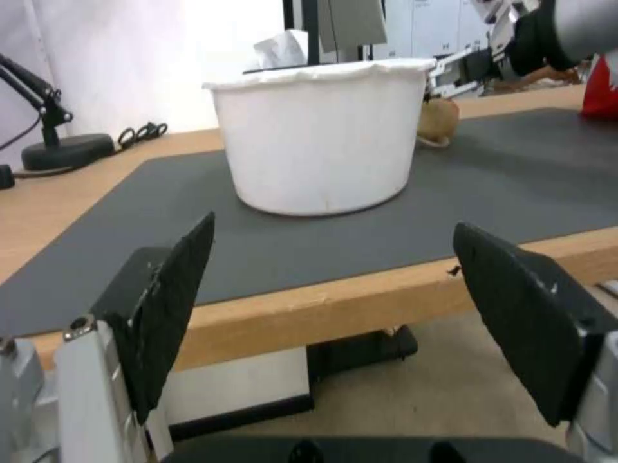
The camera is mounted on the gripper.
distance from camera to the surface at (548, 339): 81 millimeters
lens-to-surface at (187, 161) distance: 497 millimeters
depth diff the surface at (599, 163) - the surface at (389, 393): -776 millimeters
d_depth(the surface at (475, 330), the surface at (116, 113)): 582 millimeters
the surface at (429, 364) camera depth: 1201 millimeters
